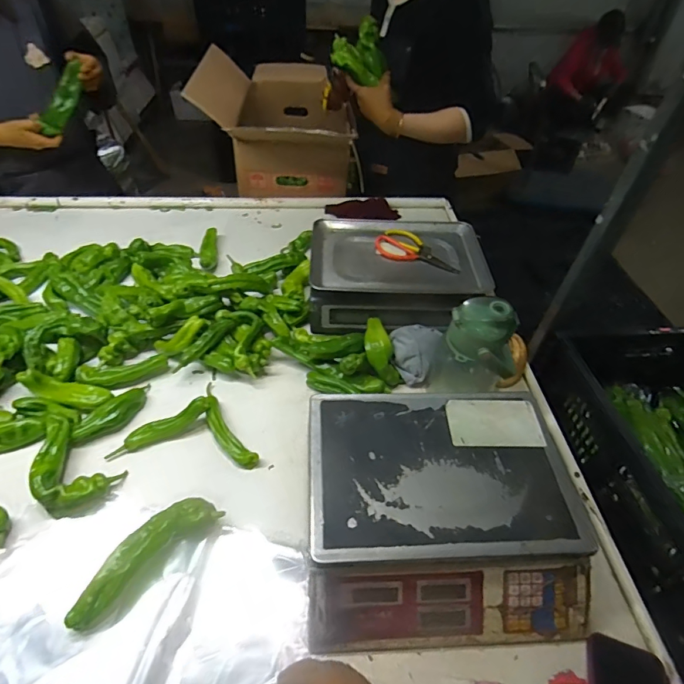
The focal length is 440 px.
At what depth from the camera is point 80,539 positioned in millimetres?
582

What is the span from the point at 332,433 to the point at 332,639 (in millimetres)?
233

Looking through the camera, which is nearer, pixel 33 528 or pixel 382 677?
pixel 382 677

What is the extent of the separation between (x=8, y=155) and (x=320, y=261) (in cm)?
87.2

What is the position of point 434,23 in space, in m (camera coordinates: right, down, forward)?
(0.200, -0.688, 0.960)

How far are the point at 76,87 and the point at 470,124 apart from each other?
2.973 ft

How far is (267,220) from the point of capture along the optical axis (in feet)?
3.75

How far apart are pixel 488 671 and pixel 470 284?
1.903ft

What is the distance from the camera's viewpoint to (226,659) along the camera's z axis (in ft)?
1.66

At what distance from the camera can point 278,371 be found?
0.80 m

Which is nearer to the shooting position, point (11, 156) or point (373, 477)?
point (373, 477)

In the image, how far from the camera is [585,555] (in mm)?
517

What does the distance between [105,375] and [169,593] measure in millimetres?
378

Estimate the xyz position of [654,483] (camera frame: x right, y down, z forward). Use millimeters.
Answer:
(388, 176, 552)

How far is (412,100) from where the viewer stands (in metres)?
1.06

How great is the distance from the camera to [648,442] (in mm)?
750

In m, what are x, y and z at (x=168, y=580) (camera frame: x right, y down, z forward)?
(-0.217, 0.298, 0.556)

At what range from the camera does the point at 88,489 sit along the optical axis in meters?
0.60

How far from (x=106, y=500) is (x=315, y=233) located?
58.4cm

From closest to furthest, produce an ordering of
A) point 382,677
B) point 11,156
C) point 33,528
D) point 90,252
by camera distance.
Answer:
point 382,677 → point 33,528 → point 90,252 → point 11,156

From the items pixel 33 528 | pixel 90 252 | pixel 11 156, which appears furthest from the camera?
pixel 11 156

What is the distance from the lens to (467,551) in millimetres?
509

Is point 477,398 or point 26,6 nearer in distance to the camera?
point 477,398
